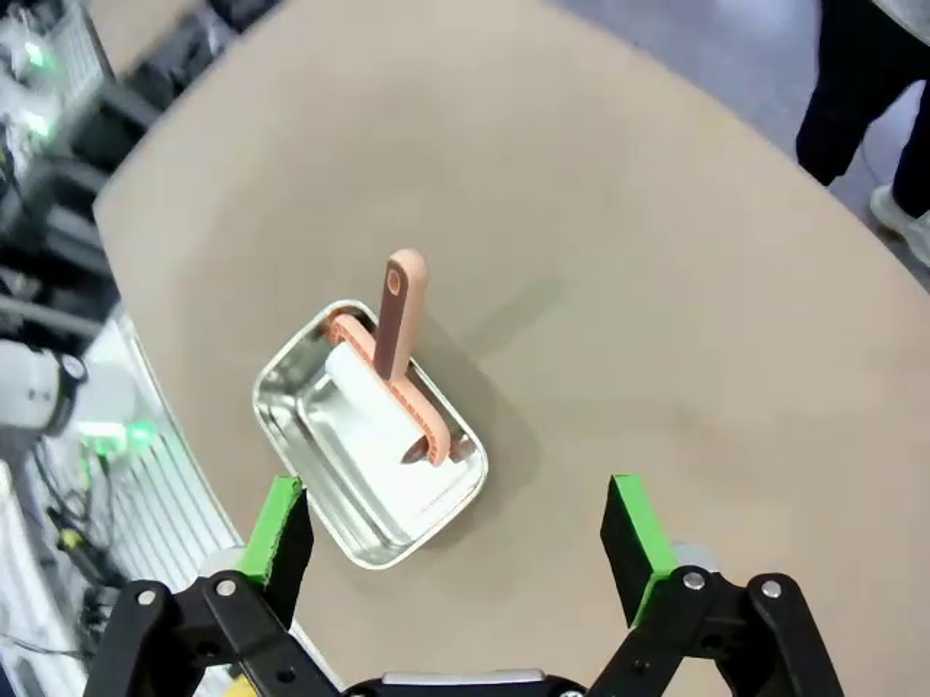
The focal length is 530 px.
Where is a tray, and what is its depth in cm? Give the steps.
Location: (379, 508)
Edge pixels: (287, 342), (439, 529)
Span in the image = sqrt((439 - 287)^2 + (529 - 342)^2) = 241 px
True span ≈ 18.9 cm
Distance from the camera = focal length * true span / span in the image = 530 * 18.9 / 241 = 41.6 cm
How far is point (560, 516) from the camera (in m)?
0.374
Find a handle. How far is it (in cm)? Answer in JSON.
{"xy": [404, 276], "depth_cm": 29.0}
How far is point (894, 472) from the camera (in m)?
0.302
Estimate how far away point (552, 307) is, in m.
0.410
